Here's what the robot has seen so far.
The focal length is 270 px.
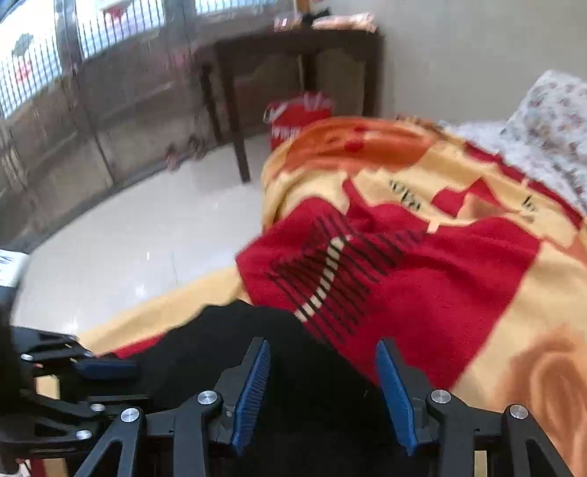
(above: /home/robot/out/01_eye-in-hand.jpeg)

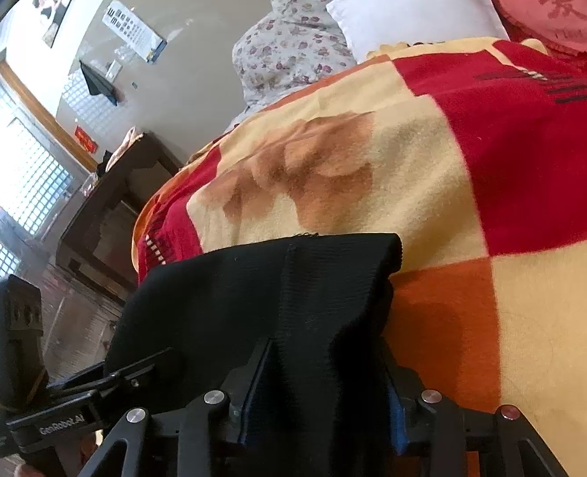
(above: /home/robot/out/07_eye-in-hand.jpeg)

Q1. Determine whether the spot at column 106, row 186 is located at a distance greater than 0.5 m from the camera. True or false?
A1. true

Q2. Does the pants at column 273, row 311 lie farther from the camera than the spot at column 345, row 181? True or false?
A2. false

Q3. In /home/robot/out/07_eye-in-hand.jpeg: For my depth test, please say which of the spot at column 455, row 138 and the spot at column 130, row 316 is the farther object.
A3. the spot at column 130, row 316

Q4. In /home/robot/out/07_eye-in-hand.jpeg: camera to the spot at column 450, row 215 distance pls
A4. 0.12 m

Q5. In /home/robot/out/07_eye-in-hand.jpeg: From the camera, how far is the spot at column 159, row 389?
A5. 0.14 m

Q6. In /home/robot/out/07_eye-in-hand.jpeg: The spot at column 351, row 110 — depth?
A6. 0.25 m

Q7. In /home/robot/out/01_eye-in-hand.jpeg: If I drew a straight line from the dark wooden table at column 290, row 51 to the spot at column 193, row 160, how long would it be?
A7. 1.11 m

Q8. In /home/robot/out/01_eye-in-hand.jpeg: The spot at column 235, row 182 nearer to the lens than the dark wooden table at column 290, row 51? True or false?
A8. false

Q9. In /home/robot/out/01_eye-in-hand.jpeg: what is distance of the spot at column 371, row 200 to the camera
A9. 0.29 m

